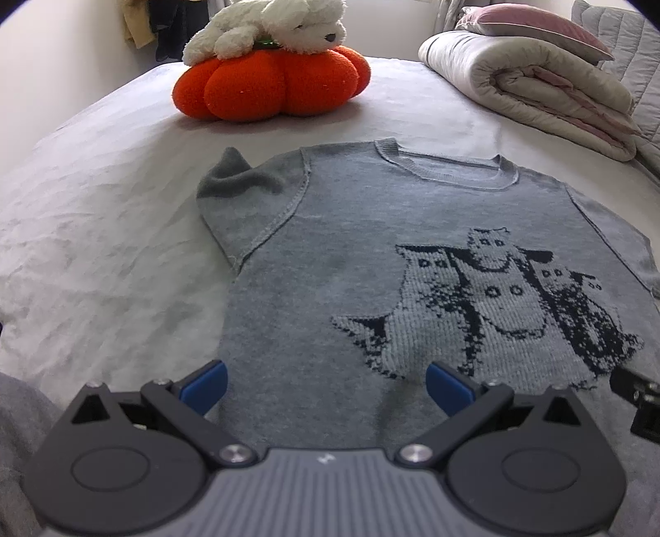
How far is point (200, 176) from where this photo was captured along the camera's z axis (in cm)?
31.1

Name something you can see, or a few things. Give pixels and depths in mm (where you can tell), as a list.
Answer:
- white stuffed dog (268, 24)
- sweater (330, 289): 203 mm
- orange pumpkin pillow (272, 86): 358 mm
- bed (103, 247): 239 mm

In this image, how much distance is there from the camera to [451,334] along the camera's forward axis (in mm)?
181

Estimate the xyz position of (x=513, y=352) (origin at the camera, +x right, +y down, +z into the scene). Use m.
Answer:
(0.120, 0.036, 0.170)

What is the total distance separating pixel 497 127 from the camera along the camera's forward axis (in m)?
0.463

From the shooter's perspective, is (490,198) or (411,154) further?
(411,154)

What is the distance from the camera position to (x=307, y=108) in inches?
15.84

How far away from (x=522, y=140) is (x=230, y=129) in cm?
51.0

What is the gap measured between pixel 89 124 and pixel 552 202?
1.000 m

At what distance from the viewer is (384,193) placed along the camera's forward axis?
10.98 inches

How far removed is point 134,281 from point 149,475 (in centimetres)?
20.4

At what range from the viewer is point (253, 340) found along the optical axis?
17.7 centimetres

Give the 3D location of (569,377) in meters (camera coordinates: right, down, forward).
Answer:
(0.164, 0.055, 0.155)

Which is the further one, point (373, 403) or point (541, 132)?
point (541, 132)

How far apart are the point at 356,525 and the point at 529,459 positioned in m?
0.041

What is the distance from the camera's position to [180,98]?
15.47 inches

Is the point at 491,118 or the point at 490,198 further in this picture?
the point at 491,118

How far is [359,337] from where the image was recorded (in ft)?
0.590
